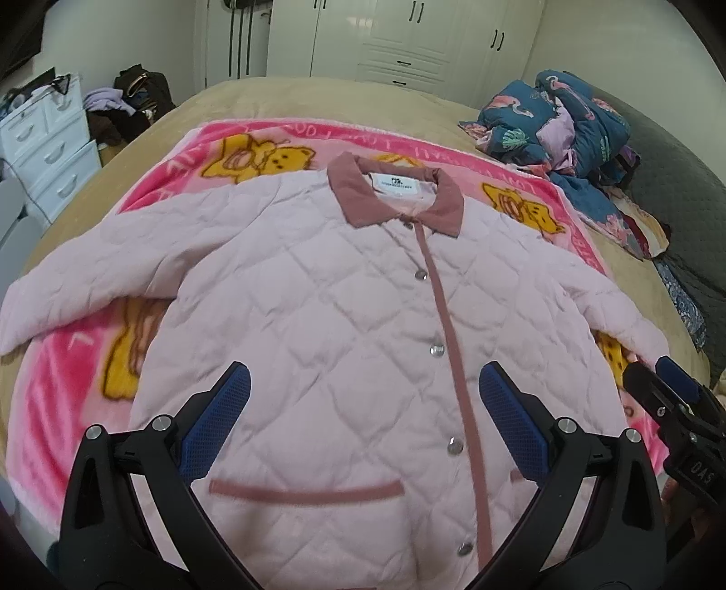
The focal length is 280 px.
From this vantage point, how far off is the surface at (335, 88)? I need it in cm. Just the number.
109.4
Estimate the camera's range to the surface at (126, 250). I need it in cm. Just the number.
25.0
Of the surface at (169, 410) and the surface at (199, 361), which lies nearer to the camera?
surface at (169, 410)
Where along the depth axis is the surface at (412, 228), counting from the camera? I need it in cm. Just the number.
39.2
